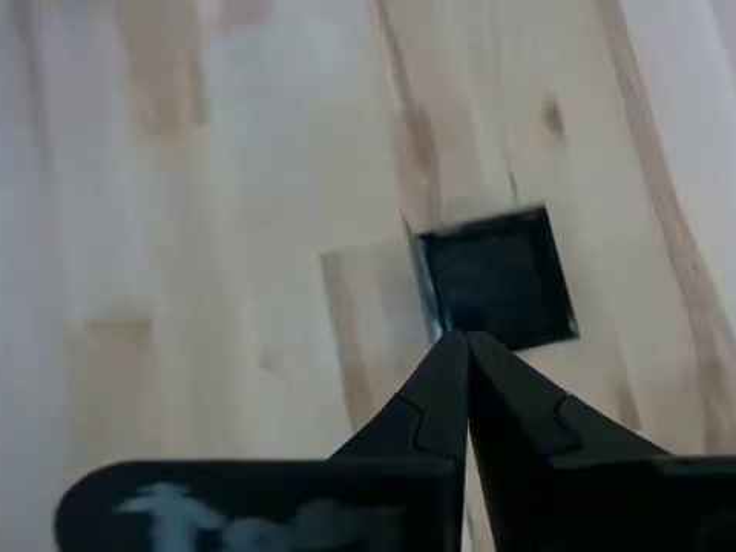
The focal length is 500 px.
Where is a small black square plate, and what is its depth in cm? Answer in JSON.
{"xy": [494, 284], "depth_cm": 23.0}
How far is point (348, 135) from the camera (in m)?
0.253
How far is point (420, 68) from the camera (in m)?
0.256
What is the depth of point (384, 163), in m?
0.250
